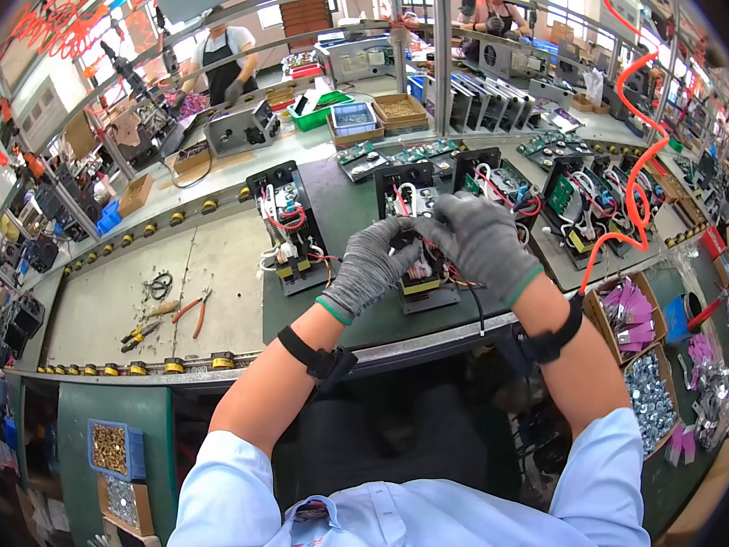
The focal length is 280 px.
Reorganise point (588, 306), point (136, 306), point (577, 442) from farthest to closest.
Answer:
point (136, 306)
point (588, 306)
point (577, 442)

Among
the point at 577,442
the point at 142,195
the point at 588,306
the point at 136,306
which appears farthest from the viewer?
the point at 142,195

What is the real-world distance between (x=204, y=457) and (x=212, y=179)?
92.3 cm

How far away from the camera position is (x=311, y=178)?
0.751m

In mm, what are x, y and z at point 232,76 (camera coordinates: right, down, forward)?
(-779, -1180, 1224)

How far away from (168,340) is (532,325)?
2.656 feet

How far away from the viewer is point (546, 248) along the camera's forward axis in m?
0.550

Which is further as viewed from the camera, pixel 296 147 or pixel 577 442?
pixel 296 147

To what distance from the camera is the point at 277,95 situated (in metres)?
1.386

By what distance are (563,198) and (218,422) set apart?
0.765 meters

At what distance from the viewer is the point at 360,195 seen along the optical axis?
692 mm

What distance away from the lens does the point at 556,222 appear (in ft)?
1.780

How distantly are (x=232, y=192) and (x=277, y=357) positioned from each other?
746 mm

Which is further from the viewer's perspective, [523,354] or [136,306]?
[136,306]

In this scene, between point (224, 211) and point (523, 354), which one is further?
point (224, 211)

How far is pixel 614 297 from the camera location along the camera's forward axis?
415 millimetres

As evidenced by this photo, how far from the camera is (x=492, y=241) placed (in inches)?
10.94

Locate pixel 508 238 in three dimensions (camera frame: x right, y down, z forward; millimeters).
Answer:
(161, -39, 282)

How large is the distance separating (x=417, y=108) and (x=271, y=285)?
0.783m

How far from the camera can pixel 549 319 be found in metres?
0.247

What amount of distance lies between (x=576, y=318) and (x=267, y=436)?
377mm

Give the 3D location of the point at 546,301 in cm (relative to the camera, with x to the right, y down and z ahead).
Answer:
(19.3, 2.9, 25.0)

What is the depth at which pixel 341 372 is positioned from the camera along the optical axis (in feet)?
1.222
